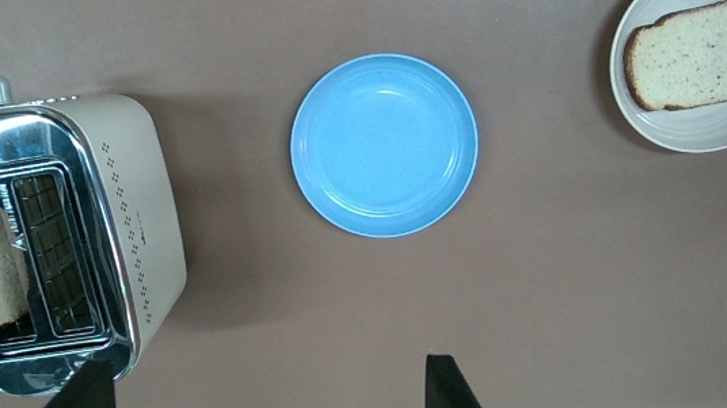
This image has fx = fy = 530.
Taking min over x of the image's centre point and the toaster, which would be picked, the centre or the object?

the object

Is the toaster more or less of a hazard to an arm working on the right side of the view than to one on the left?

less

